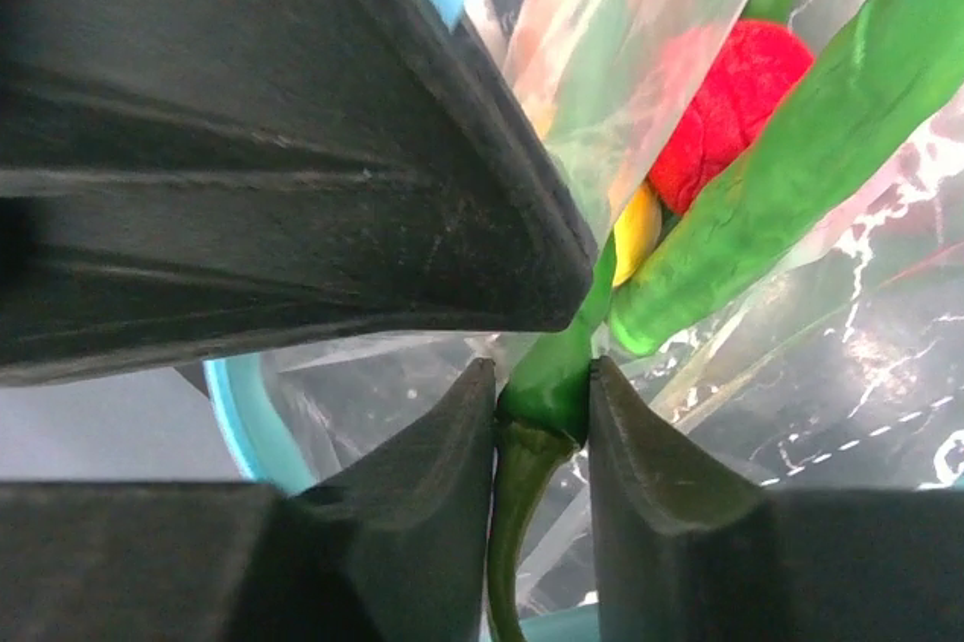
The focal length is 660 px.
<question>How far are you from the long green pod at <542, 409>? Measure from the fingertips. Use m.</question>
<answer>0.019 meters</answer>
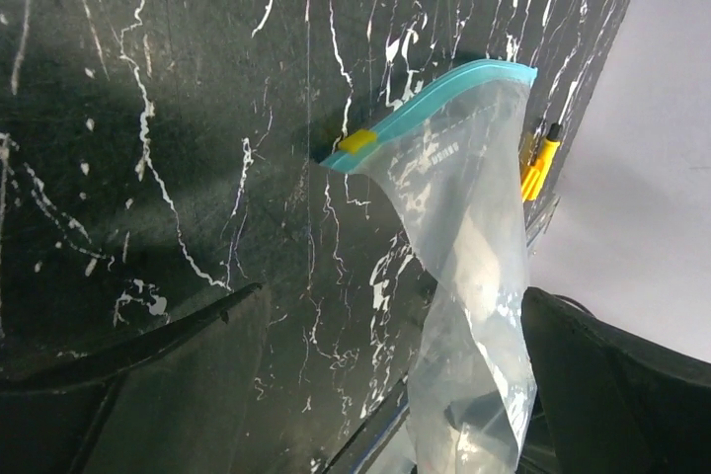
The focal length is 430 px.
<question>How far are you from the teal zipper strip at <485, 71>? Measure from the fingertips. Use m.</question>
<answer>0.156 meters</answer>
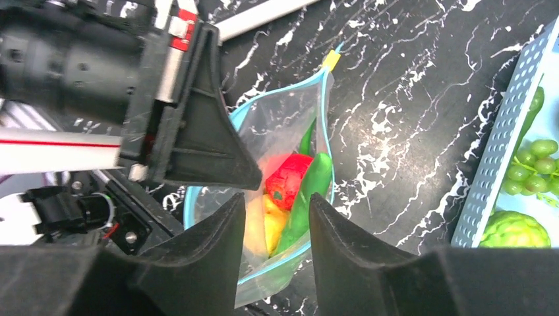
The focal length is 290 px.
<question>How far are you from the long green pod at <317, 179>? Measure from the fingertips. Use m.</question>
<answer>0.060 meters</answer>
